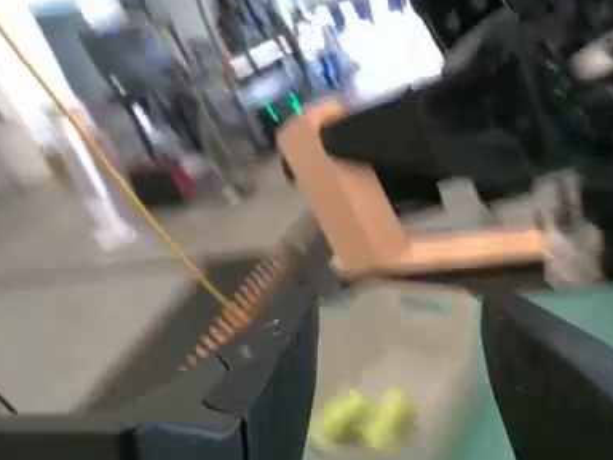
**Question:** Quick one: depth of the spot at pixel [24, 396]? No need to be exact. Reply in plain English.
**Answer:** The camera is 2352mm from the spot at pixel [24, 396].

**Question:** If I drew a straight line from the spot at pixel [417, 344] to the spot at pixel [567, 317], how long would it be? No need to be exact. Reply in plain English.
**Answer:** Roughly 155mm in a straight line.

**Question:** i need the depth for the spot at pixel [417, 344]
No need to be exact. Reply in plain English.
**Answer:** Depth: 533mm.

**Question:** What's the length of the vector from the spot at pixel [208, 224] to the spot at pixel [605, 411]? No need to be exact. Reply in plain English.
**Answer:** Looks like 3587mm.

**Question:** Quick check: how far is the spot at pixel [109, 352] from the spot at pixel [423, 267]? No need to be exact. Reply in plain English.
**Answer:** ~2143mm

